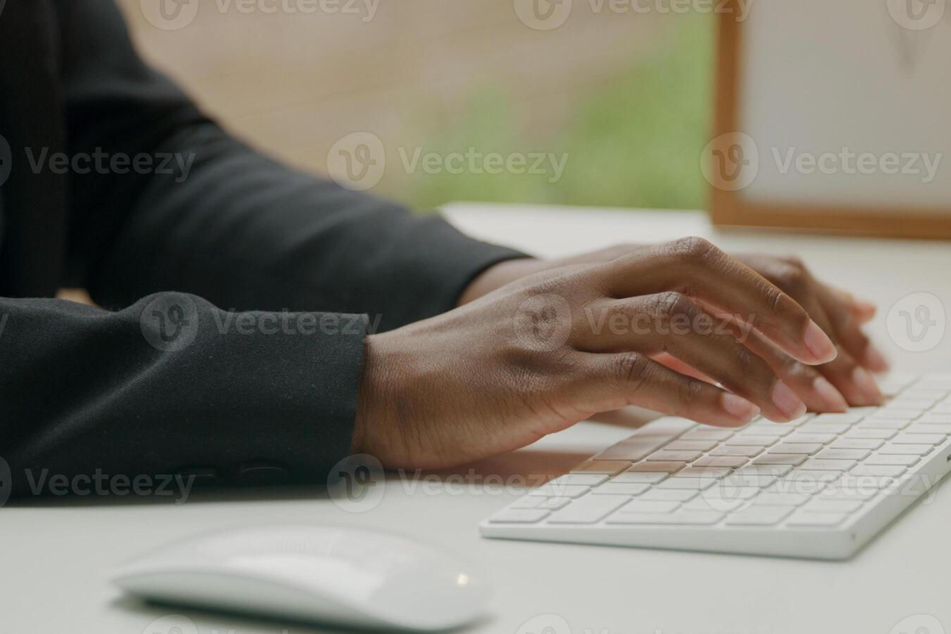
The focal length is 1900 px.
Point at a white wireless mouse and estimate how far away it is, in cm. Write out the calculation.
Pixel: (312, 579)
Edge pixels: (121, 568), (488, 590)
Span in pixels = sqrt((488 - 121)^2 + (590 - 568)^2) = 368 px
Physical span ≈ 10.5 cm
Distance from the camera = focal length * physical span / span in pixels = 1900 * 10.5 / 368 = 54.2 cm
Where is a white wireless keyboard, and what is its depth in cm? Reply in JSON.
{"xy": [770, 474], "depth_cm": 65.0}
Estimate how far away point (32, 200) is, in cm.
92.8
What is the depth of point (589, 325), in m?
0.69
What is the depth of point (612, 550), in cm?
60.5
